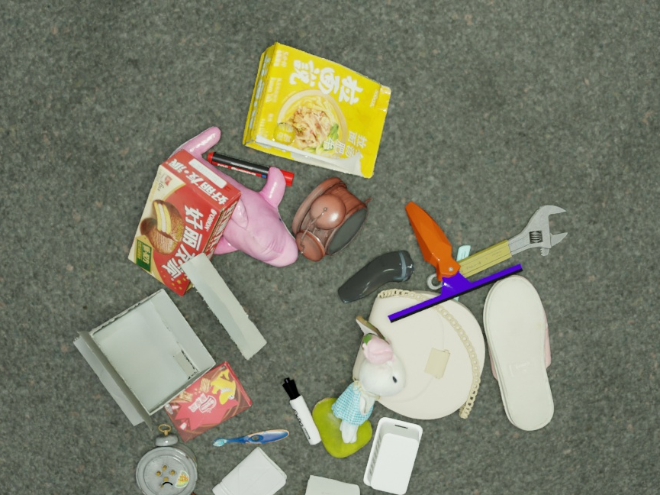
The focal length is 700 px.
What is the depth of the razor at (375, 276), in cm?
120.4
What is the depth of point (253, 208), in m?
1.072
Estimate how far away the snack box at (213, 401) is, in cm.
122.4
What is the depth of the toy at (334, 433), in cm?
122.5
